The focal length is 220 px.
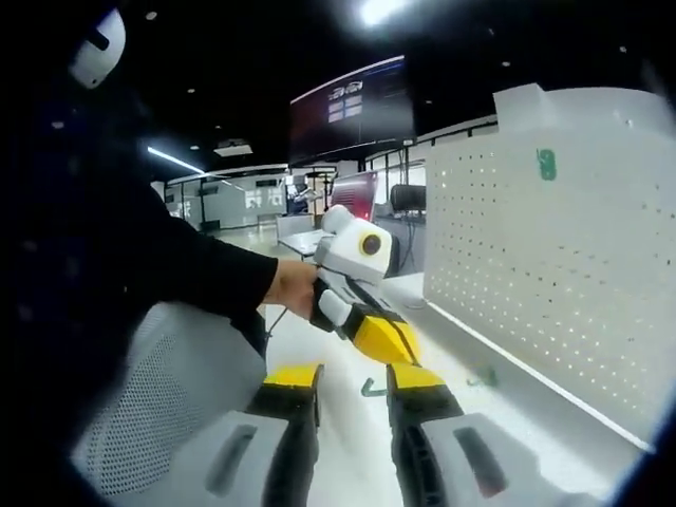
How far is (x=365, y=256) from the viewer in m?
0.238

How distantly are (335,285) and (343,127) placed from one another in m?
0.712

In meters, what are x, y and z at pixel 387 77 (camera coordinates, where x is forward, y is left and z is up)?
(0.555, -0.119, 0.605)

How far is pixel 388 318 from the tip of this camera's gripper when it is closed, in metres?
0.054

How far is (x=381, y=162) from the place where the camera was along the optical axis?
5.649 meters

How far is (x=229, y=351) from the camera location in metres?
0.247

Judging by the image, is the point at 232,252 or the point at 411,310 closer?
the point at 232,252

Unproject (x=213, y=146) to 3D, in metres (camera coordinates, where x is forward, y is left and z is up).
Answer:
(3.920, 3.147, 2.587)

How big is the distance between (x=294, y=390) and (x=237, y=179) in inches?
227.36

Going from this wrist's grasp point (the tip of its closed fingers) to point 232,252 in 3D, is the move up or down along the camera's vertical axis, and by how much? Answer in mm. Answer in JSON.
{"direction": "up", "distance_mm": 64}

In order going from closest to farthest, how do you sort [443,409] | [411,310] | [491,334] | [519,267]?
[443,409], [519,267], [491,334], [411,310]

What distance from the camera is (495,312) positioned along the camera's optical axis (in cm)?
32.3

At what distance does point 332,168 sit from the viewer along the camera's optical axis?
4.713 m

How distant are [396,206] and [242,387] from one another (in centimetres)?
291.1

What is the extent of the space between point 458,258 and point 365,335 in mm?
324

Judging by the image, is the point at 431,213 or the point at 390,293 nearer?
the point at 431,213

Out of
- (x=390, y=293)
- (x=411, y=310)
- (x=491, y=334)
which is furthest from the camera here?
(x=390, y=293)

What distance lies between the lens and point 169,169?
157.49 inches

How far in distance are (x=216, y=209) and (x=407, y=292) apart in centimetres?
566.3

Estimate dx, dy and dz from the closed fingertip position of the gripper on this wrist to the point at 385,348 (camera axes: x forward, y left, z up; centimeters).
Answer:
(2.1, -1.2, -0.8)

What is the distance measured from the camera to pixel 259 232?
5.021 meters

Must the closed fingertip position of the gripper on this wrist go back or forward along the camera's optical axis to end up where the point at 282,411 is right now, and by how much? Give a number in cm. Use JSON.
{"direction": "back", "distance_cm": 6.5}

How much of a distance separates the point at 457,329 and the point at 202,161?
630.7 cm

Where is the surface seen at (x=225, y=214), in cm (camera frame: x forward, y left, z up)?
(486.0, 313.6, 110.5)

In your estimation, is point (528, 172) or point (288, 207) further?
point (288, 207)

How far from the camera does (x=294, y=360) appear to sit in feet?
1.121

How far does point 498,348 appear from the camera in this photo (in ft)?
1.031
